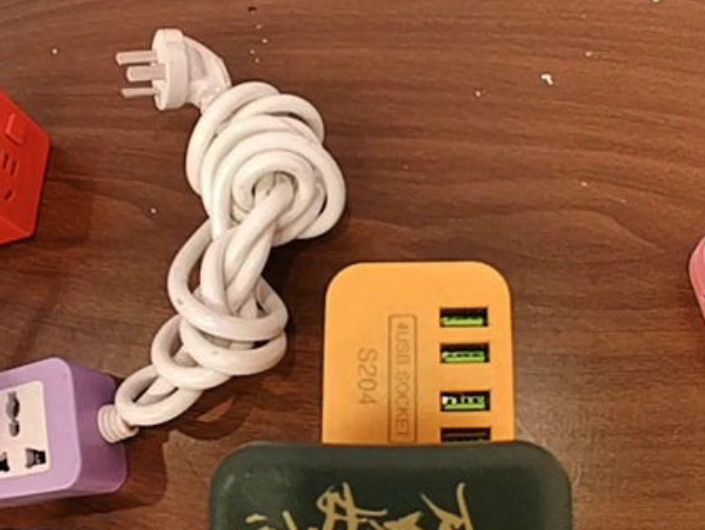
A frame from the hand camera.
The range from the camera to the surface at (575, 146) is 8.5 inches.
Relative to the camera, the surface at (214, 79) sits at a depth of 8.9 inches.
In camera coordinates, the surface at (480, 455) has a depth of 3.1 inches.
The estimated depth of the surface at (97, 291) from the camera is 9.1 inches.
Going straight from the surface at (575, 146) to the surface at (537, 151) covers 0.7 inches.
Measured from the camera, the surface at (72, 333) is 8.9 inches away.
